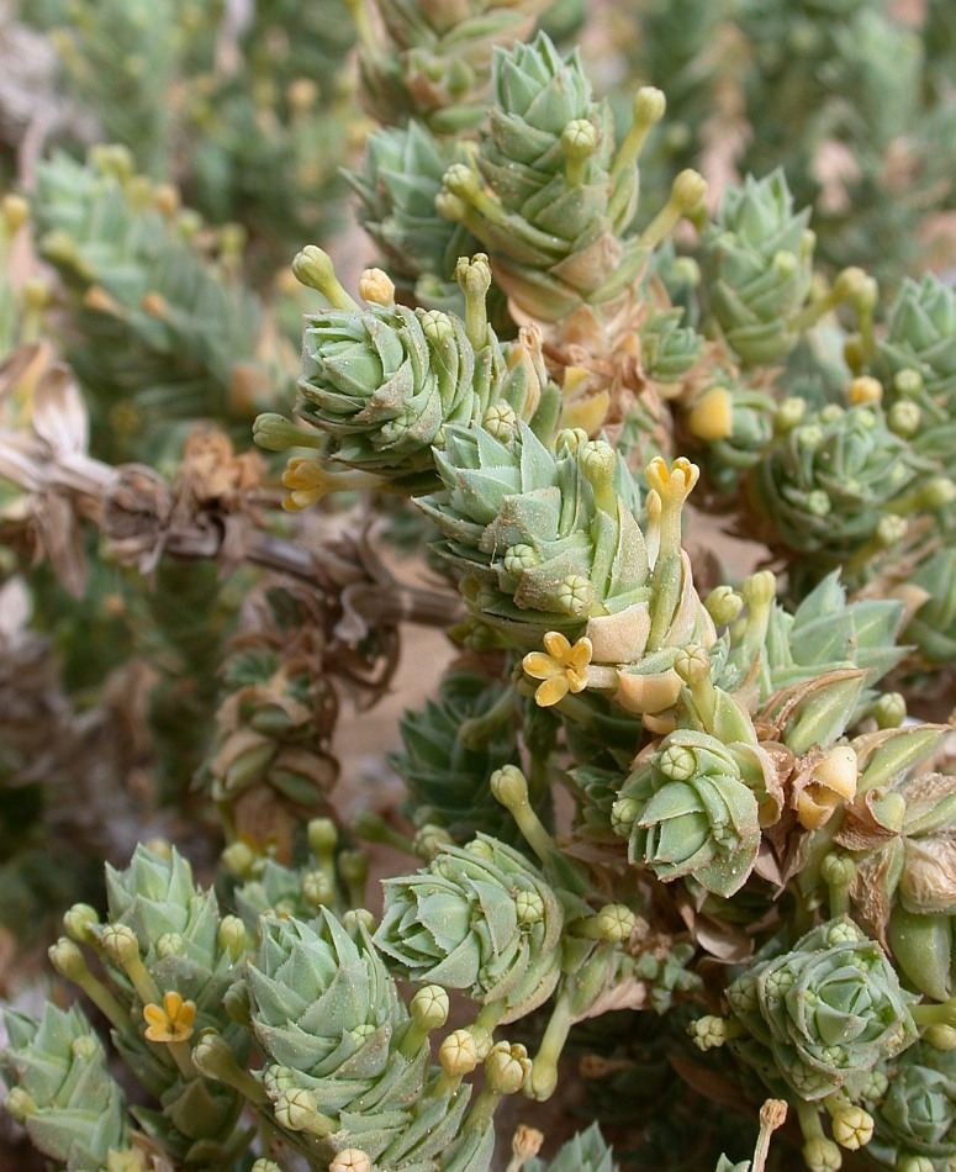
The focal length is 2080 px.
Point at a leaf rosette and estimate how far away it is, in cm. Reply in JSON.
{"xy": [759, 267], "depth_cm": 17.2}
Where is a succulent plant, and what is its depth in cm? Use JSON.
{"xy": [397, 381], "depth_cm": 13.3}
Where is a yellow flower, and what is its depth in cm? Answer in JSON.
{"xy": [559, 668], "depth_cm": 13.3}
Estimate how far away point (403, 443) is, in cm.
13.8
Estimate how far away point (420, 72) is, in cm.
18.4
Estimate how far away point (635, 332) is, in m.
0.165
